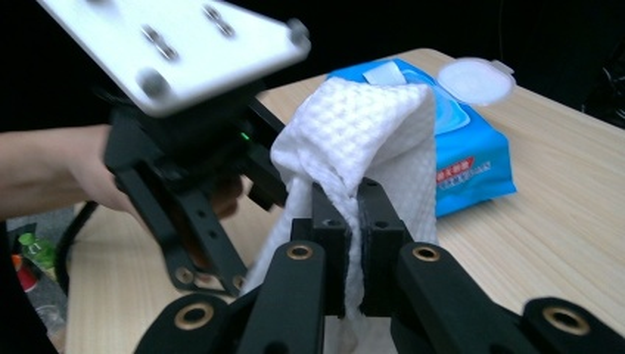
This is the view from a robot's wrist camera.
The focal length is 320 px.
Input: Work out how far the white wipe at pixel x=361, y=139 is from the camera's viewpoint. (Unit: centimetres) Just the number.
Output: 9.3
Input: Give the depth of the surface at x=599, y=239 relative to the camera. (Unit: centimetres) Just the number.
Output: 27.1
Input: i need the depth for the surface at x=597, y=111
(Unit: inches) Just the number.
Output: 52.5
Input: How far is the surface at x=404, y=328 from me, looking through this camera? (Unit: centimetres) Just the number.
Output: 6.9
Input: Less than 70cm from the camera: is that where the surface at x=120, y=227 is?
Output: yes
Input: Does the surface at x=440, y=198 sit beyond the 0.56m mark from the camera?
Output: no
